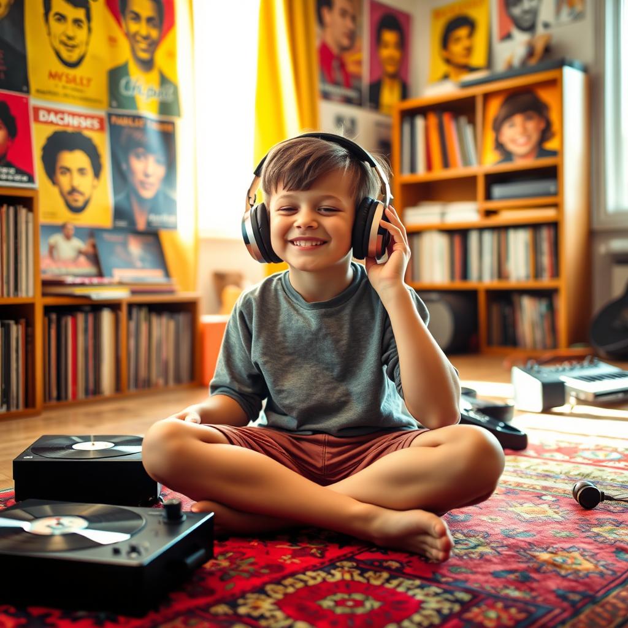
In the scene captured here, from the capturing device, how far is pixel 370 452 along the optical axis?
1097mm

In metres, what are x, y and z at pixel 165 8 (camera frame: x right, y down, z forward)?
(-0.55, -1.13, 2.71)

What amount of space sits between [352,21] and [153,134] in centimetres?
146

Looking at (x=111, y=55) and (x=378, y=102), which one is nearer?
(x=111, y=55)

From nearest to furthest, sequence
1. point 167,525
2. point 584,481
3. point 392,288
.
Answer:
point 167,525
point 392,288
point 584,481

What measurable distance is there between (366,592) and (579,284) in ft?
8.97

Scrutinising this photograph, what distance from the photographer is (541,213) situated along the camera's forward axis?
3.21m

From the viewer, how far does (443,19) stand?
382cm

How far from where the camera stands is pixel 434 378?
102cm

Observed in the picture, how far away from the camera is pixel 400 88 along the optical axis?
12.9 feet

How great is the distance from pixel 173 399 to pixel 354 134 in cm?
192

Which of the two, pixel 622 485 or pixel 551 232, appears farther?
pixel 551 232

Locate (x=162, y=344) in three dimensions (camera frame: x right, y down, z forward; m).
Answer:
(-0.52, 0.10, 2.52)

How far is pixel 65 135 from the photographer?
2434mm

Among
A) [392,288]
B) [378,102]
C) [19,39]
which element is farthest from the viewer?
[378,102]

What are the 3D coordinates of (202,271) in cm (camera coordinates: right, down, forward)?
(-47, -18, 311)

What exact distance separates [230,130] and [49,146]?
0.98 metres

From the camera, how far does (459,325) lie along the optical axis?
3.36 metres

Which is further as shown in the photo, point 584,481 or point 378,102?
point 378,102

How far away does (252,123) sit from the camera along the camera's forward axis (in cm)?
316

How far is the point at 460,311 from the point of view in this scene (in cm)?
339

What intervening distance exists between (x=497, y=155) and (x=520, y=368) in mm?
1565

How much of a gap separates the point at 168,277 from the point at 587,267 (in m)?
1.89
